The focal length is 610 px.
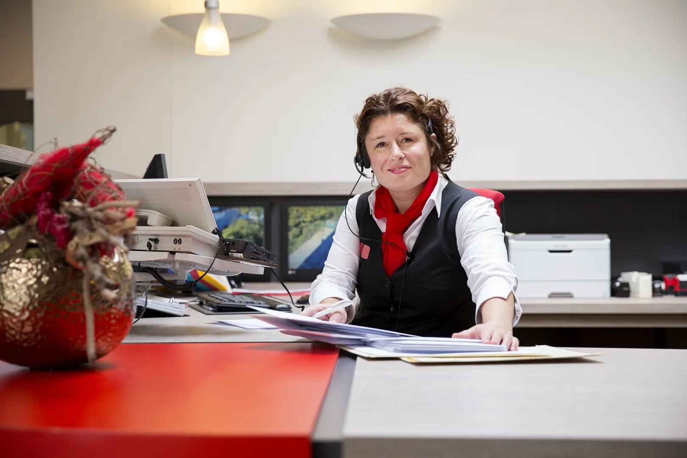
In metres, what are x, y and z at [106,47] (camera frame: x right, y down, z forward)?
(-1.16, -0.89, 2.97)

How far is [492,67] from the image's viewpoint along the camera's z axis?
2.88 m

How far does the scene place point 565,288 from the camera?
263 cm

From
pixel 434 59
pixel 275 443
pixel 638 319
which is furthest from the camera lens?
pixel 434 59

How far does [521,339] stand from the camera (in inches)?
115

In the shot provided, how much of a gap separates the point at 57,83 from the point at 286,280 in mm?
1493

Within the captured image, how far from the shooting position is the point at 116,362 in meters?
0.87

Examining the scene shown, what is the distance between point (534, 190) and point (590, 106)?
49 centimetres

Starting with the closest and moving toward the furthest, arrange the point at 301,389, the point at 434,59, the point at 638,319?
1. the point at 301,389
2. the point at 638,319
3. the point at 434,59

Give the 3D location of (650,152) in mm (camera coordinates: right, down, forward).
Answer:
(1424, -355, 2826)

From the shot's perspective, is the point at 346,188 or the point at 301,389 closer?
the point at 301,389

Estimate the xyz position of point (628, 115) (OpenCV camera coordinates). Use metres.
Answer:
(1.33, -0.53, 2.84)

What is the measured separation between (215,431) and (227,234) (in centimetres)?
250

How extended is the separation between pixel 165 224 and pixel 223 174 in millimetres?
1631

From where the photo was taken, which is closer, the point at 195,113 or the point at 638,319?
the point at 638,319

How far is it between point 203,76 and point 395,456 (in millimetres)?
2696

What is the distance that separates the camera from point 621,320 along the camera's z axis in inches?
96.8

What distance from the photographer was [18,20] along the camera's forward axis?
175 inches

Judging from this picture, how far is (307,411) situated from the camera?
2.01 feet

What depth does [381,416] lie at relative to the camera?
1.90 feet

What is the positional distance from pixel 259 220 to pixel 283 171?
27 centimetres

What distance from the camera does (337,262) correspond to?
65.6 inches

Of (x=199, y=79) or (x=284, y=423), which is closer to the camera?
(x=284, y=423)
